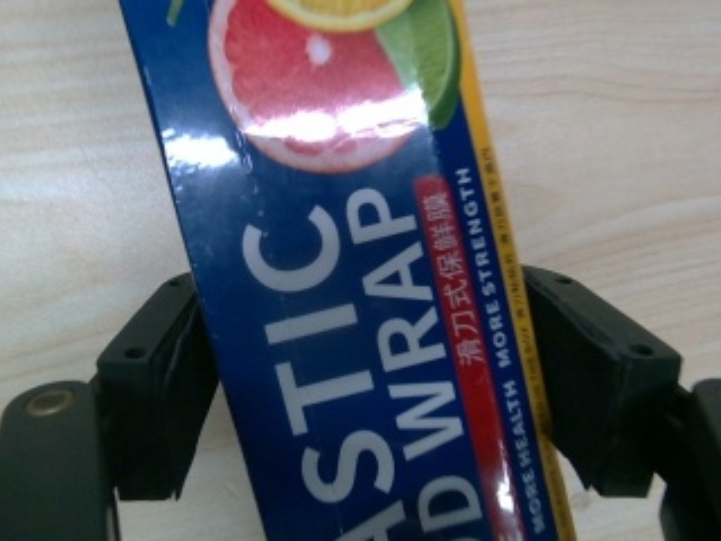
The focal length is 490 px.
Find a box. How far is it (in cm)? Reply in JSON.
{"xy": [348, 282], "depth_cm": 7.0}
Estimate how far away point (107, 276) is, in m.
0.120
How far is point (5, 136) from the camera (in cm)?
11.5
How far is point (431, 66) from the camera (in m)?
0.069
